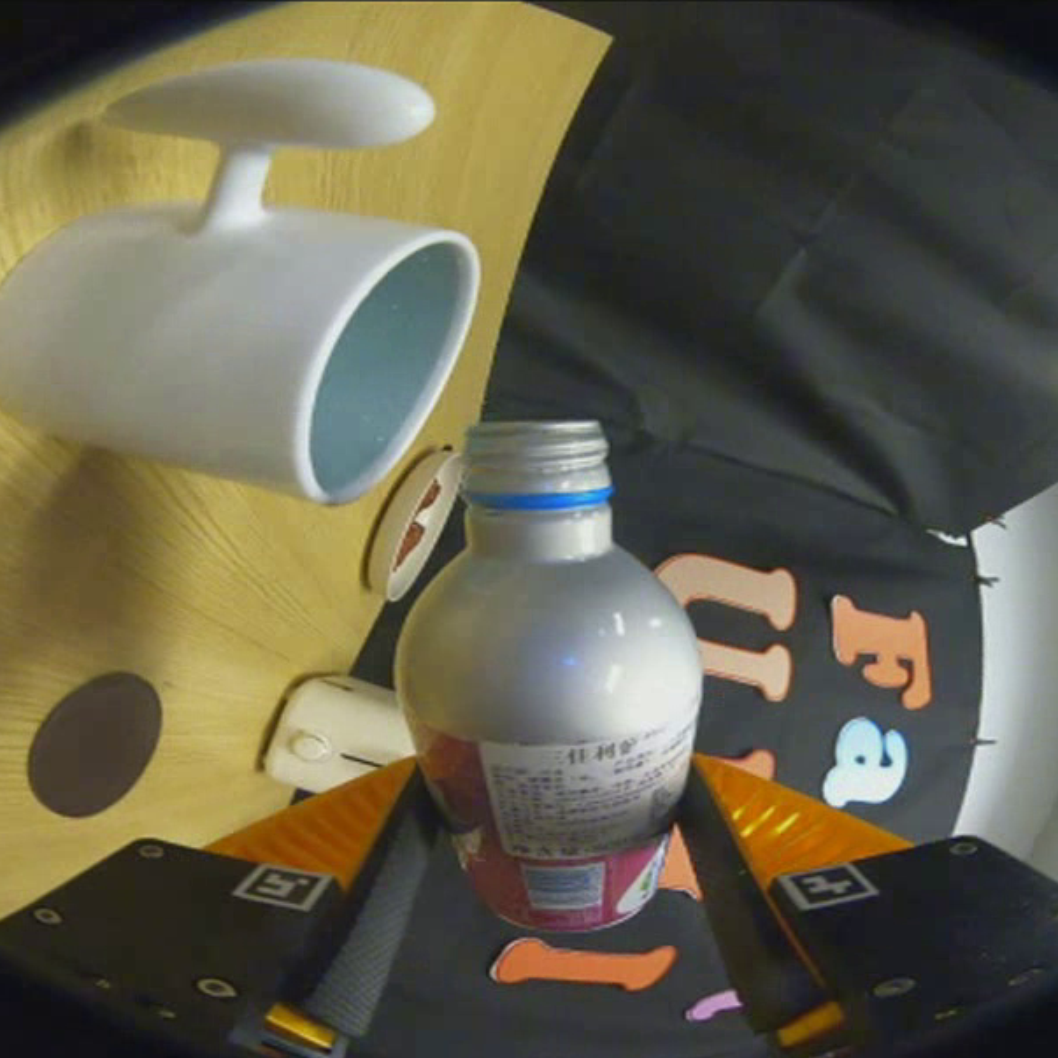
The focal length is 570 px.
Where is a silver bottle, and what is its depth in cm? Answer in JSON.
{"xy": [548, 650], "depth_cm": 9.7}
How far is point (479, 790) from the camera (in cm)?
10.6
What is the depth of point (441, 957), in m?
0.710
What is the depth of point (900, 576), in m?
1.122
